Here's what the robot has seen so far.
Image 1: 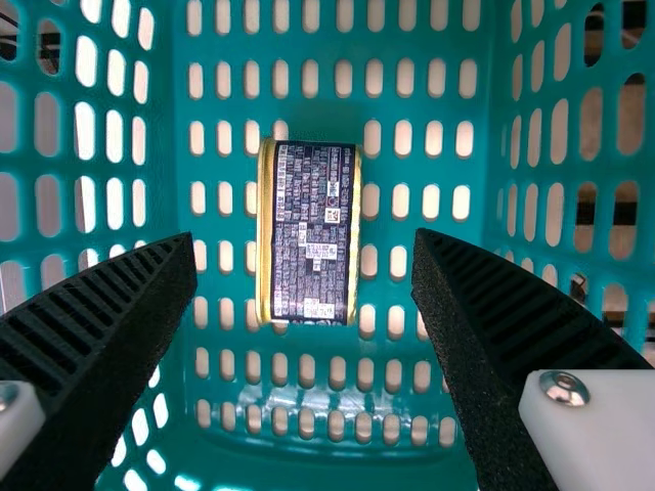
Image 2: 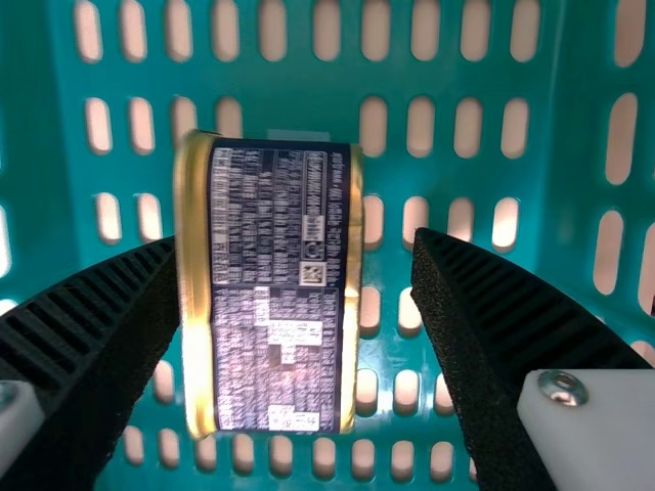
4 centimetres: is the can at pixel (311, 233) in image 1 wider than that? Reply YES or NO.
YES
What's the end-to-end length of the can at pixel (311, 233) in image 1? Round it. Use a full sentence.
The true length of the can at pixel (311, 233) in image 1, not its pixel size, is 9 centimetres.
